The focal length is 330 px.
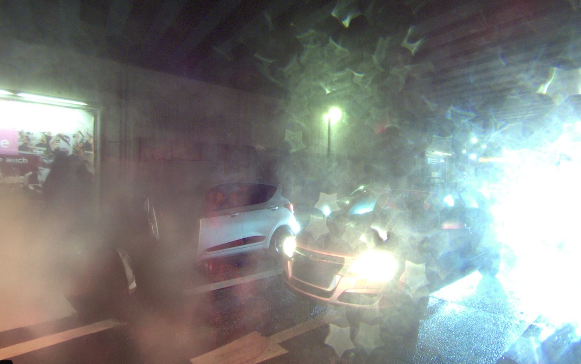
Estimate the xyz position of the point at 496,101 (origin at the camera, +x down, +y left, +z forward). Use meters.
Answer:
(-3.86, -10.26, 16.41)

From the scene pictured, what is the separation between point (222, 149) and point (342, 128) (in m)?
7.36

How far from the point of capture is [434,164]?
24.5 meters

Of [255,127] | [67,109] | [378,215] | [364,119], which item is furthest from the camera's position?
[364,119]

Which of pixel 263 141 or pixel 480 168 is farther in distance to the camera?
pixel 480 168

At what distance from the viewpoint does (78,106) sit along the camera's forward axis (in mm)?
9234

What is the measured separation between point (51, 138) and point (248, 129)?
6551 millimetres

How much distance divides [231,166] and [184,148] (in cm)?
202

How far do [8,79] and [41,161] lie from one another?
2096 mm

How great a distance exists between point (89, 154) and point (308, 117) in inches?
367

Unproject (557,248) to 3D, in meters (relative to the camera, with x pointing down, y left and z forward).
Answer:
(1.43, -5.97, 7.39)

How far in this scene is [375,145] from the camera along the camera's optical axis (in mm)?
19465

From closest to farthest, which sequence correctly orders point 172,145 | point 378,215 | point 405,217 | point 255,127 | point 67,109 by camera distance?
point 405,217 < point 378,215 < point 67,109 < point 172,145 < point 255,127

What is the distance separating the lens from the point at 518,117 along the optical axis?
20235 mm

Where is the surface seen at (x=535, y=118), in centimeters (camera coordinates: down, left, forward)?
(-380, -1532, 2057)

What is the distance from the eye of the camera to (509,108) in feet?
58.4

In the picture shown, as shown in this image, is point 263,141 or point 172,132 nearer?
point 172,132

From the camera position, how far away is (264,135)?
547 inches

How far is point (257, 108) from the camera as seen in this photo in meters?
13.6

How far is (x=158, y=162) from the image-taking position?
10.9 meters

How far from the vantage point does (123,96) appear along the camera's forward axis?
10.2 meters

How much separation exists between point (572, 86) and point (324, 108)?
10.3 metres

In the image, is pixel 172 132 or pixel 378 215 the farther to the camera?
pixel 172 132
